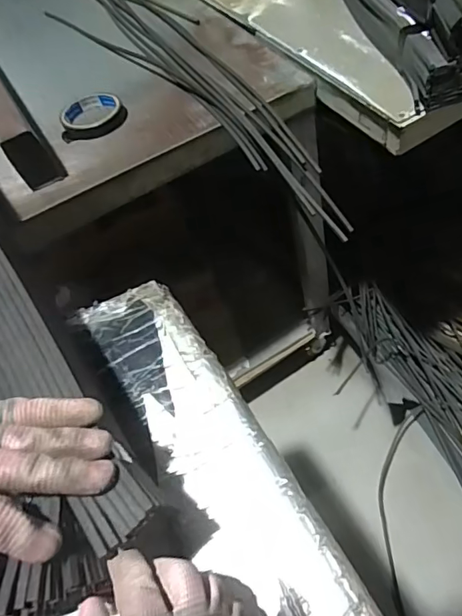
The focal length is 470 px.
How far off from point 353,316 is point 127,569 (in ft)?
3.02

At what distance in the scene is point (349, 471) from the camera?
114.0 cm

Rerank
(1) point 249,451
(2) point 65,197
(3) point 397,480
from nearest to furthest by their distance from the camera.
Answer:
(1) point 249,451, (2) point 65,197, (3) point 397,480

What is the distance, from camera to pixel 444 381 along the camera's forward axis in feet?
3.85

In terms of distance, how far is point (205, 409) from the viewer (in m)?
0.45

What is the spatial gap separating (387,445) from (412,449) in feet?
0.20

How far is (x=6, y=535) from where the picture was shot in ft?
0.94

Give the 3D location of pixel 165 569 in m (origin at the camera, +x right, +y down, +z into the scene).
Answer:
(-0.035, 0.153, 0.300)

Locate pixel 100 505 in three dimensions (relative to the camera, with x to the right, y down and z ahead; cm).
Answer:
(-7.5, 11.8, 31.0)

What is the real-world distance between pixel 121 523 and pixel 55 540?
3.7 cm

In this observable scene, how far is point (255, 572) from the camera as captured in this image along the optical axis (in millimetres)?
369

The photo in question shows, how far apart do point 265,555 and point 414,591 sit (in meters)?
0.80

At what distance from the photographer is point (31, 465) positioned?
304 millimetres

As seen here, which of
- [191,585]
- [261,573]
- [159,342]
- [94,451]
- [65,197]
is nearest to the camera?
[191,585]

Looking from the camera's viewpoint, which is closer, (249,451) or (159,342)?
(249,451)

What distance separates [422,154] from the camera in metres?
1.82

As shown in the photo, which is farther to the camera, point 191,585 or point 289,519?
point 289,519

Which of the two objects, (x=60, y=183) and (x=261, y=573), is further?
(x=60, y=183)

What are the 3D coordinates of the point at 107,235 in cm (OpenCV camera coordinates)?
(-32.8, -20.8, 136.1)

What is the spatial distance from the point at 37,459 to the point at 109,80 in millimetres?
685

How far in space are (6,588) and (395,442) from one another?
3.348 feet

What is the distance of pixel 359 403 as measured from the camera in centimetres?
122.1

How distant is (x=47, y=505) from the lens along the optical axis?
0.32 meters
